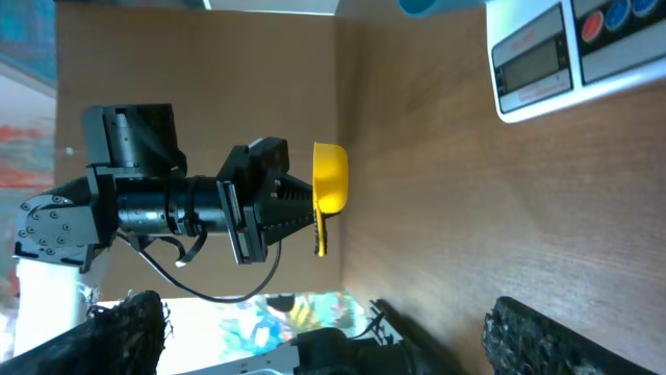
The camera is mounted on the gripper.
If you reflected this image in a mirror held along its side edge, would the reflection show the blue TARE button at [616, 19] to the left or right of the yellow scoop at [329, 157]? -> Left.
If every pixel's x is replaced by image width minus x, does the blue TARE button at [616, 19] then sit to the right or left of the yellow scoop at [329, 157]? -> Left.
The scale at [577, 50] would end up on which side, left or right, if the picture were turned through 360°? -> Right.
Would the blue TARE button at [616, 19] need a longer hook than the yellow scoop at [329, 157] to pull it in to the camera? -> No.
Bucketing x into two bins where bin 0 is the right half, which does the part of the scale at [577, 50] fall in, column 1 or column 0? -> Column 0.
